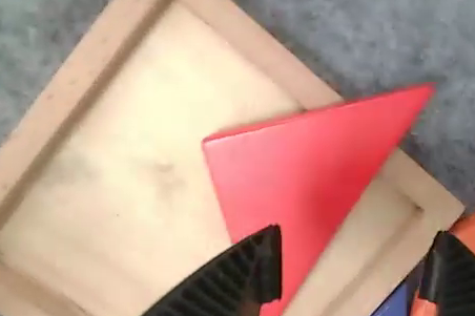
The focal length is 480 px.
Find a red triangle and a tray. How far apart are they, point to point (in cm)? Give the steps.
Red triangle: pixel (294, 172), depth ≈ 14.8 cm
Tray: pixel (96, 209), depth ≈ 16.0 cm
Offset across the image ≈ 6.8 cm
Depth offset = 16.0 - 14.8 = 1.2 cm
Total distance = sqrt(offset across the image^2 + depth offset^2) = sqrt(6.8^2 + 1.2^2) = 6.9 cm
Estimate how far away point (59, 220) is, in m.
0.16
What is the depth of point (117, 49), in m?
0.14
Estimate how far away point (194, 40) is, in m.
0.14
